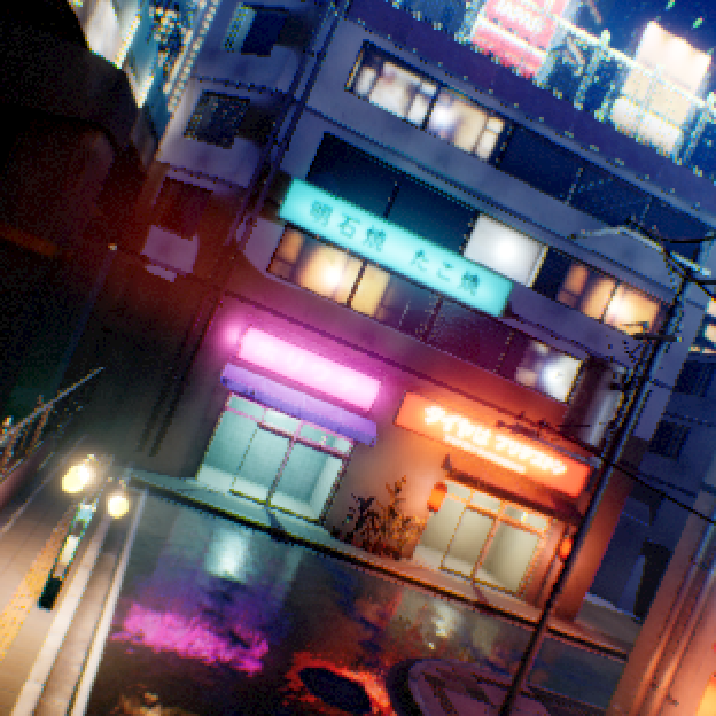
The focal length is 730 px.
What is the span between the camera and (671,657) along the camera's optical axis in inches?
542

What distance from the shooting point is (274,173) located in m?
21.7

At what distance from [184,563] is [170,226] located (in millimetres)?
11852

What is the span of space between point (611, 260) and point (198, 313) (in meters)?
13.6

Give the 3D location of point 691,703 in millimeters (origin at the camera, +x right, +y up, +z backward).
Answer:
(6124, -6334, -13356)

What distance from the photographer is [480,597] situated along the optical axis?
23096 mm

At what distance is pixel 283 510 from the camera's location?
2340 cm

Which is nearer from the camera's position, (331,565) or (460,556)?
(331,565)

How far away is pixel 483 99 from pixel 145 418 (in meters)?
14.4

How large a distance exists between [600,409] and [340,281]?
37.1 ft

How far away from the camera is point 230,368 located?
73.1 feet

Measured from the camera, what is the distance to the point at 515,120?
23.5 meters

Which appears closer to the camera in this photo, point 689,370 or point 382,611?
point 382,611

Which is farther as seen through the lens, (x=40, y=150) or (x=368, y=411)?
(x=368, y=411)

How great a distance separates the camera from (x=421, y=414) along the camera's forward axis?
23713 mm

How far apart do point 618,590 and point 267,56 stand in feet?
84.1

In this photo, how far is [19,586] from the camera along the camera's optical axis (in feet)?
37.7

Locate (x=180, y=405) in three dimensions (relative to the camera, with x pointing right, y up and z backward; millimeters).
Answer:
(-5338, -1397, -22033)

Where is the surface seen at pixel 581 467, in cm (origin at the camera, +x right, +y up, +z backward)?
(765, -372, -2505)

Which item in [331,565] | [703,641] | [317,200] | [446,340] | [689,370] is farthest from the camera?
[689,370]

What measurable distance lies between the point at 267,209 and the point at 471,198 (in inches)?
256

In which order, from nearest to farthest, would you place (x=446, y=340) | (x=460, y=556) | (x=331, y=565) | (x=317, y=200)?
1. (x=331, y=565)
2. (x=317, y=200)
3. (x=446, y=340)
4. (x=460, y=556)

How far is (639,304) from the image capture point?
2558cm
